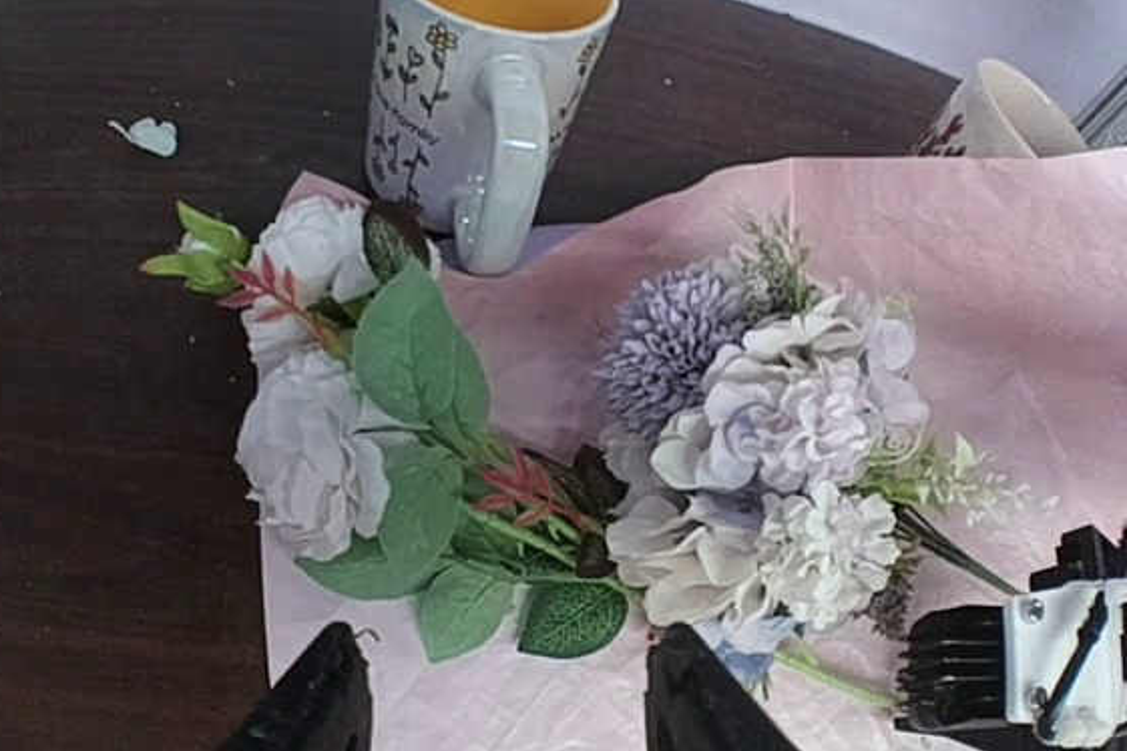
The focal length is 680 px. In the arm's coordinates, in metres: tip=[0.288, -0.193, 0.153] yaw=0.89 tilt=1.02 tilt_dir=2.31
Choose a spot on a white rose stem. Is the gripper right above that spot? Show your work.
White rose stem: at (312, 446)
Spot straight below the gripper: (409, 676)
Offset right in the image ≈ -0.039 m
Offset up in the image ≈ 0.064 m
Image right, in the arm's axes = (cos(yaw), sin(yaw)) = (cos(0.89), sin(0.89)) = (0.629, 0.777)
Image up, in the arm's axes = (-sin(yaw), cos(yaw)) = (-0.777, 0.629)
Move = offset right × image right + offset up × image up = -0.039 × (0.629, 0.777) + 0.064 × (-0.777, 0.629) = (-0.074, 0.010) m
Goal = tip + move = (0.288, -0.193) + (-0.074, 0.010) = (0.214, -0.183) m
Length of the move = √((-0.074)² + 0.010²) = 0.075 m
Lined up (within 0.02 m)? 0.075 ≥ 0.02, so no
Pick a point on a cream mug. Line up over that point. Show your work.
Cream mug: at (997, 119)
Spot straight below the gripper: (409, 676)
Offset right in the image ≈ 0.227 m
Offset up in the image ≈ 0.199 m
Image right, in the arm's axes = (cos(yaw), sin(yaw)) = (cos(0.89), sin(0.89)) = (0.629, 0.777)
Image up, in the arm's axes = (-sin(yaw), cos(yaw)) = (-0.777, 0.629)
Move = offset right × image right + offset up × image up = 0.227 × (0.629, 0.777) + 0.199 × (-0.777, 0.629) = (-0.012, 0.302) m
Goal = tip + move = (0.288, -0.193) + (-0.012, 0.302) = (0.276, 0.109) m
Length of the move = √((-0.012)² + 0.302²) = 0.302 m
Lined up already (within 0.02 m)? 0.302 ≥ 0.02, so no
